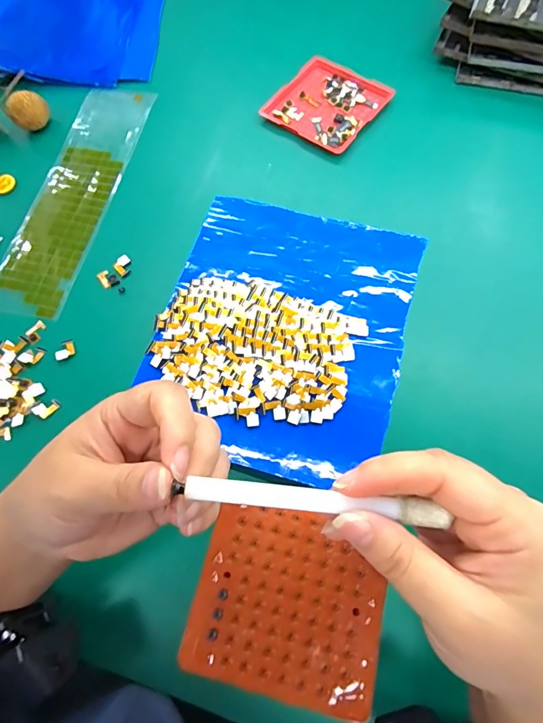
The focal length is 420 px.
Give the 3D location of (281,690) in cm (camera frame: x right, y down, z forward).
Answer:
(0.4, 14.9, 19.0)

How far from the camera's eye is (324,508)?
0.161 metres

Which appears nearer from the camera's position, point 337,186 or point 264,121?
point 337,186

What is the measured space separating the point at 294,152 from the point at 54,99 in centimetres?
27.3

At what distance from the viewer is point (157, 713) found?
236 millimetres

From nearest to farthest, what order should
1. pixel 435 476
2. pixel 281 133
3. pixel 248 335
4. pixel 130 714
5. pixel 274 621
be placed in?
1. pixel 435 476
2. pixel 274 621
3. pixel 130 714
4. pixel 248 335
5. pixel 281 133

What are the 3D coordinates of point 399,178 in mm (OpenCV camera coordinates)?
(117, -167, 383)

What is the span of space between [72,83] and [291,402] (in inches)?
16.96

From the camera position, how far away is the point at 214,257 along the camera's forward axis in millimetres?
372

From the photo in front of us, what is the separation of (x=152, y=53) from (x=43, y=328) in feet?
1.165

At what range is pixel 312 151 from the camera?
16.06 inches

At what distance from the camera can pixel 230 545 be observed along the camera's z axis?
0.212 m

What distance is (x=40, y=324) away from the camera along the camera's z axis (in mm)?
353

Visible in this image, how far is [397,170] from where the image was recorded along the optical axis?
0.386 meters

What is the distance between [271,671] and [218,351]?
0.210m

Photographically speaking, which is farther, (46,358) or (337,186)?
(337,186)

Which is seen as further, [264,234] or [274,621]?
[264,234]

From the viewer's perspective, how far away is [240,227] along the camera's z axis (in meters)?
0.384

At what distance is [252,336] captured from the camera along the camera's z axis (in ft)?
1.102

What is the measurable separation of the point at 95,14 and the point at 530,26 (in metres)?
0.478

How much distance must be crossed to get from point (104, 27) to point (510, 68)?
1.478 feet

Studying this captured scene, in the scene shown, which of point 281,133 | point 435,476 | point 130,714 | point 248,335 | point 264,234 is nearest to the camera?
point 435,476

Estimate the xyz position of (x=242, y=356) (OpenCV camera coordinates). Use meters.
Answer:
(-0.023, -0.004, 0.332)
